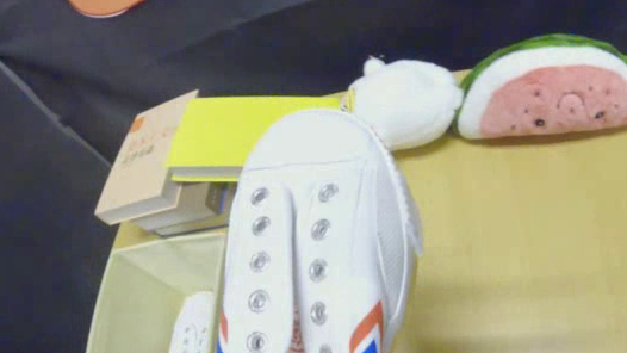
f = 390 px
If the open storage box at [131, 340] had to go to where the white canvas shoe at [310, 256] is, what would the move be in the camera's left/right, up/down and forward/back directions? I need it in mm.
277 mm to the right / 159 mm up / 251 mm back.
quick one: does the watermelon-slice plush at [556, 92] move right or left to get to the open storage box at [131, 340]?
Left.
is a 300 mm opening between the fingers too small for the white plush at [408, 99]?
No.
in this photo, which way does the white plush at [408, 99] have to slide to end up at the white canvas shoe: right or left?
Left.
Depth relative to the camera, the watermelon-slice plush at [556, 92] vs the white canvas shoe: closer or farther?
Farther.
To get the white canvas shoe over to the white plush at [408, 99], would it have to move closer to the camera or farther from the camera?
Farther.
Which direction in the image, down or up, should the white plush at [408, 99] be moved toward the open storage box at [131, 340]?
Down.
